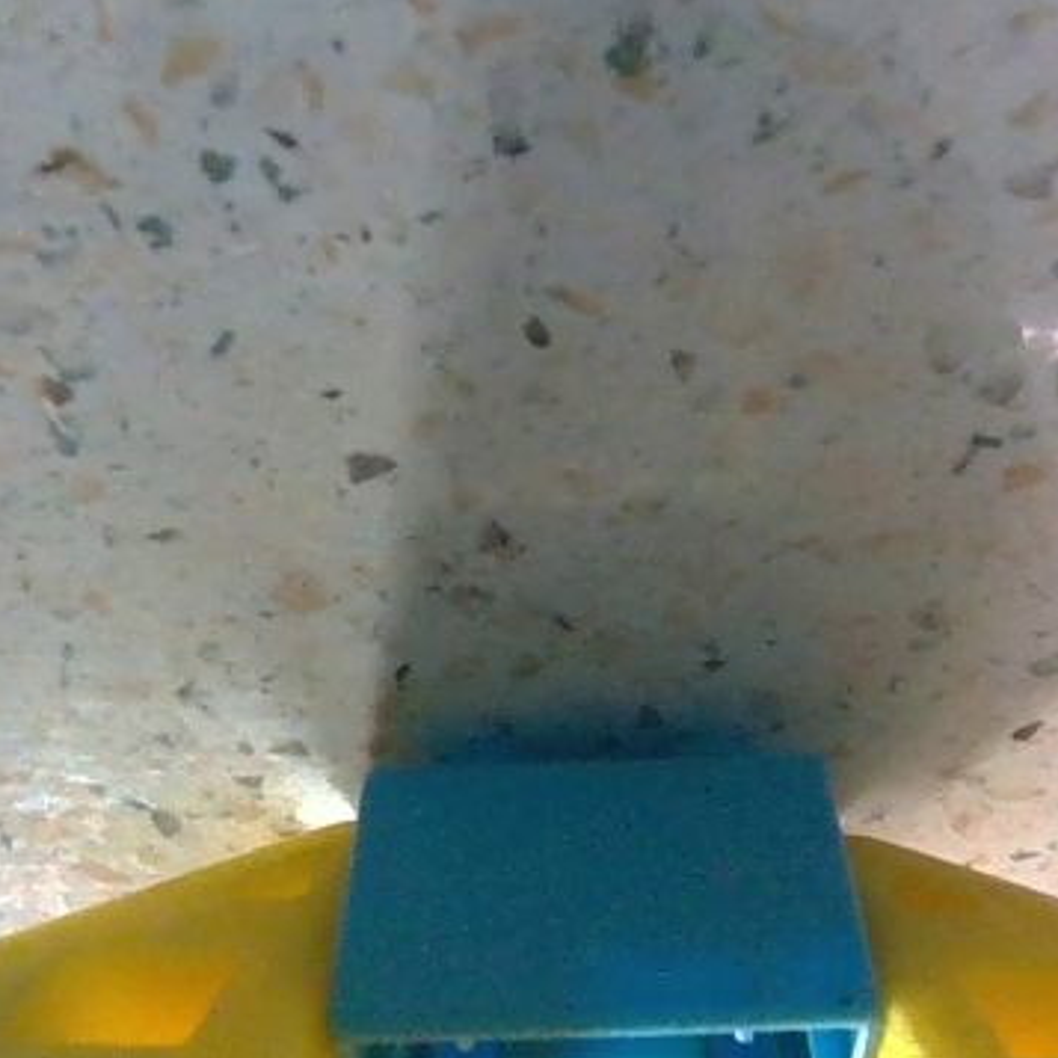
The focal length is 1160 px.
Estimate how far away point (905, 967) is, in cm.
6.9
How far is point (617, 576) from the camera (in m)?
0.076
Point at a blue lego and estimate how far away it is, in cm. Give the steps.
Location: (603, 964)
Edge pixels: (339, 967), (869, 967)
Size in the image = 869 - 339 = 530 px
True size ≈ 3.2 cm
Distance from the camera = focal length * true size / size in the image = 1160 * 3.2 / 530 = 7.0 cm
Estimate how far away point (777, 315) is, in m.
0.065
